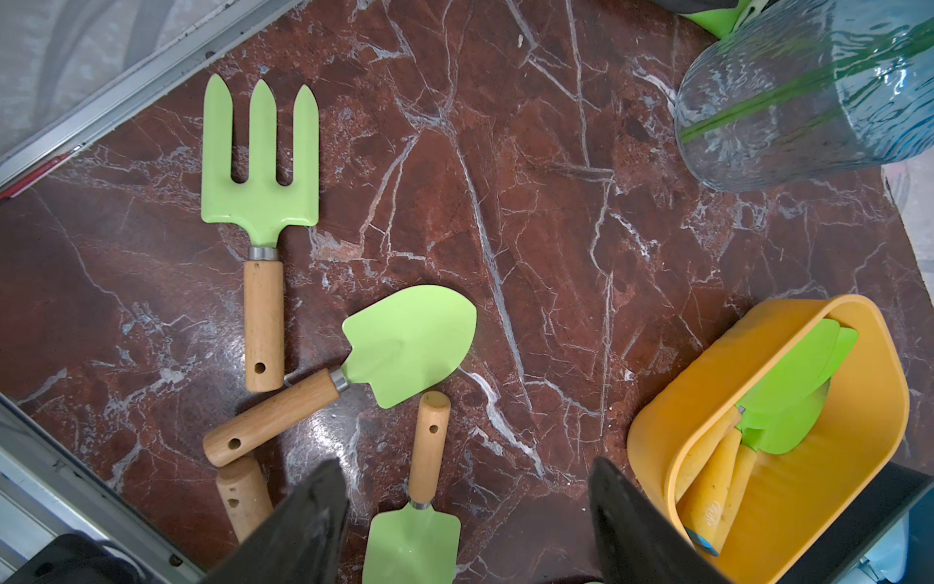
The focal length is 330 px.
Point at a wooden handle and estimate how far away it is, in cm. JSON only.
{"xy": [429, 445], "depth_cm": 24.7}
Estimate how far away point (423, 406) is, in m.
0.246
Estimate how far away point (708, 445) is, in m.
0.281
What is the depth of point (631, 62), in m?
0.278
